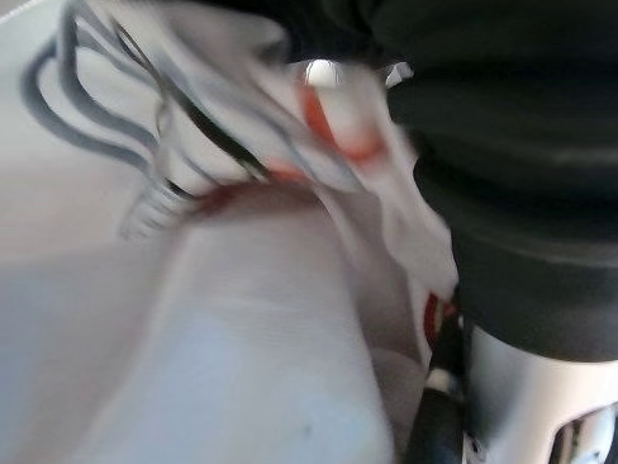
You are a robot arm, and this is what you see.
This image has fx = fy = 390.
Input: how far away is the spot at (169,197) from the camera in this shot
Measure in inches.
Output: 3.8
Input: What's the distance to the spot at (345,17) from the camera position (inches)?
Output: 2.7
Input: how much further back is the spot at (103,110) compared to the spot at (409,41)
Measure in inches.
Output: 1.4
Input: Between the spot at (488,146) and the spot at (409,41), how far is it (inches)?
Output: 0.8
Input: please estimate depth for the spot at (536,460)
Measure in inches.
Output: 2.7
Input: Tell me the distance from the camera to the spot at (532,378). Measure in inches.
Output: 2.5
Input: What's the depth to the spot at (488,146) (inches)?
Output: 2.1
